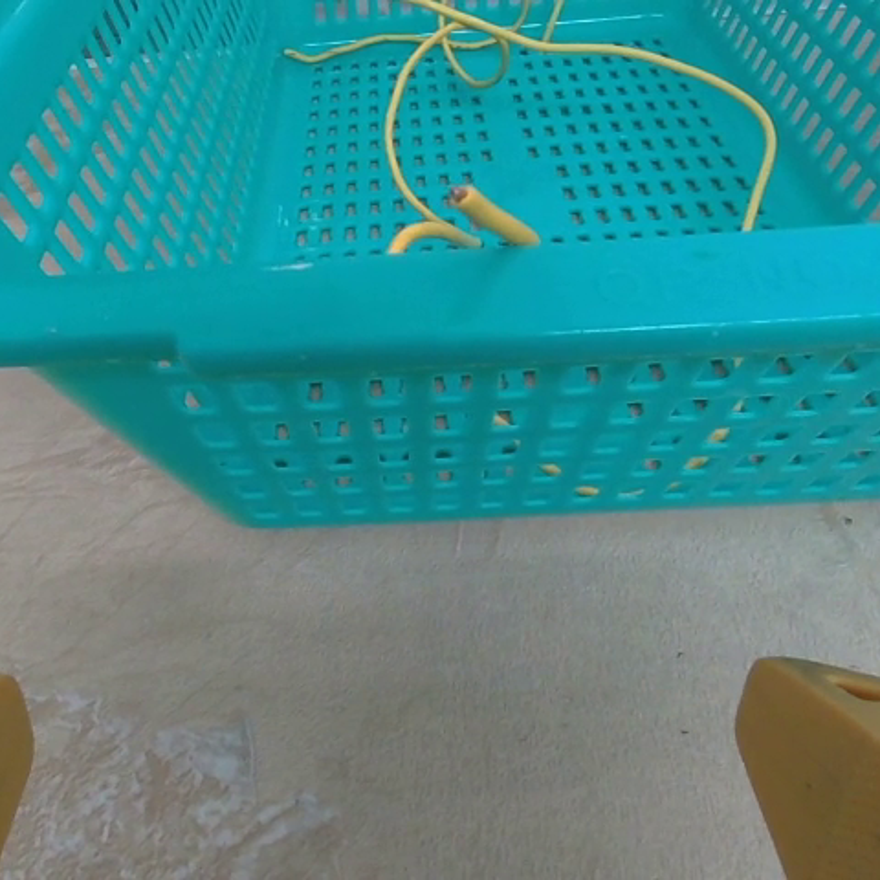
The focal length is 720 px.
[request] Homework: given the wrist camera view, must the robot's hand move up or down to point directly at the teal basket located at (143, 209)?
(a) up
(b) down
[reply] (a)
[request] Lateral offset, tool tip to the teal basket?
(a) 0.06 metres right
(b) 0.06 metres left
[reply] (b)
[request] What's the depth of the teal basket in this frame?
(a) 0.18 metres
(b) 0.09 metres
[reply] (a)
